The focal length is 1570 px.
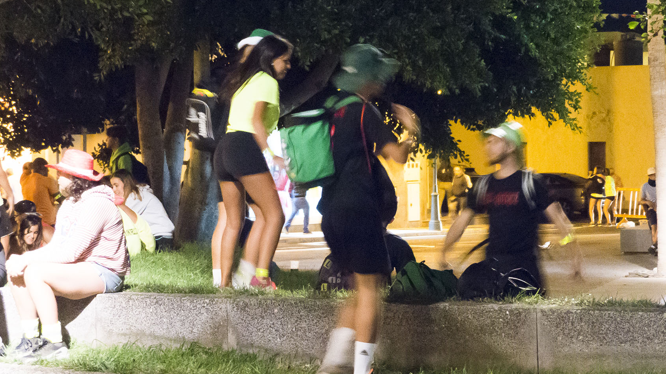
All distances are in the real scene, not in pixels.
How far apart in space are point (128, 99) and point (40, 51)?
3773 millimetres

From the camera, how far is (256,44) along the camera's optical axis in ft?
35.4

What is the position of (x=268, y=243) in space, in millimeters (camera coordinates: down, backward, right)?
(388, -10740, -442)

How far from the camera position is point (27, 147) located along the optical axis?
2886cm

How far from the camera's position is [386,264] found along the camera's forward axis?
8.34 meters

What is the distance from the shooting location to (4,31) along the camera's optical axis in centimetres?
1942

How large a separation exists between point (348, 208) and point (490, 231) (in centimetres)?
260

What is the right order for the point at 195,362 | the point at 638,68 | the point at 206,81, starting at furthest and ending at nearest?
the point at 638,68
the point at 206,81
the point at 195,362

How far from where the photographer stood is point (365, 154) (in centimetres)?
849

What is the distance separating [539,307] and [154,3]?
424 inches

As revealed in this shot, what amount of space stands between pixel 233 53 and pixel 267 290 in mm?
14362

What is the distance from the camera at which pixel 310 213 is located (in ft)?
151

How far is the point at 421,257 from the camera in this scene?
28.9 m

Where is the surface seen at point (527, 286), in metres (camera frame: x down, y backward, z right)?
(0.64, -10.19, 1.26)

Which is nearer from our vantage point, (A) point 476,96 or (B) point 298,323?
(B) point 298,323

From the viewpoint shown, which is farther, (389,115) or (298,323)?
(389,115)

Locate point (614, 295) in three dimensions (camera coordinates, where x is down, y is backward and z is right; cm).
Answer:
(116, -1673, 299)

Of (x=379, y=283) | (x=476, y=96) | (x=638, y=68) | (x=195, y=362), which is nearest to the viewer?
(x=379, y=283)

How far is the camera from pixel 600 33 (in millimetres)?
62270

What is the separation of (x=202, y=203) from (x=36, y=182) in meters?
2.40

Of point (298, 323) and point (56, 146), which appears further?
point (56, 146)

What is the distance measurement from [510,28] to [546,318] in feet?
50.3

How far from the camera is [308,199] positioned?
143ft
